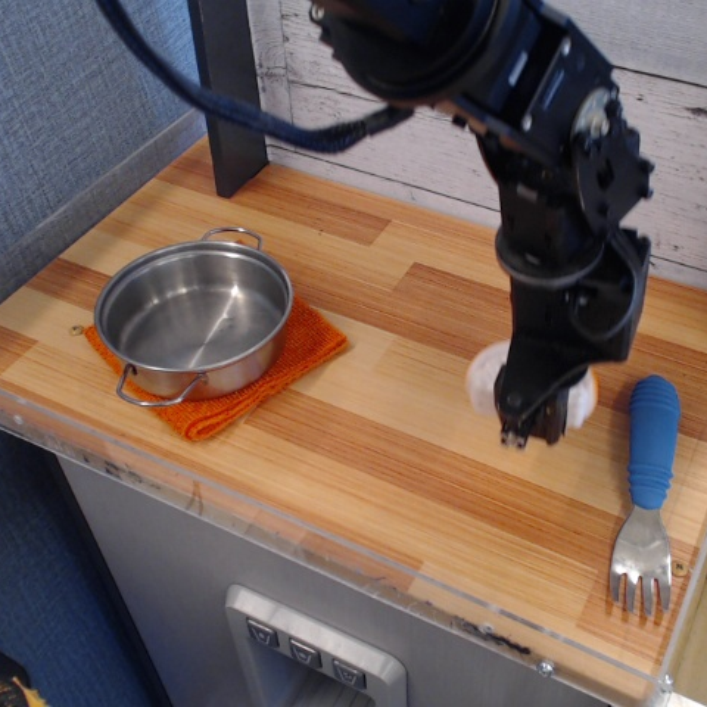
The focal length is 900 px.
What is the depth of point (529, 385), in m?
0.350
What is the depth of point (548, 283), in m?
0.323
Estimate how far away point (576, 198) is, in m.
0.288
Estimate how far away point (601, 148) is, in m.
0.277
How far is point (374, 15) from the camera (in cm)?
18.1
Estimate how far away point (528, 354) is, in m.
0.359
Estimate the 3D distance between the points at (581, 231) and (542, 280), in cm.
2.2
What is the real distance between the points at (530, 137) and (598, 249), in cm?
8.8
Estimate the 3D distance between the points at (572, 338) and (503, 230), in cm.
5.4
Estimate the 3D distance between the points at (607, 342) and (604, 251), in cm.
3.8
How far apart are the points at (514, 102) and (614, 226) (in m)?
0.088
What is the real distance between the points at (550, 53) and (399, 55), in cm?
5.5
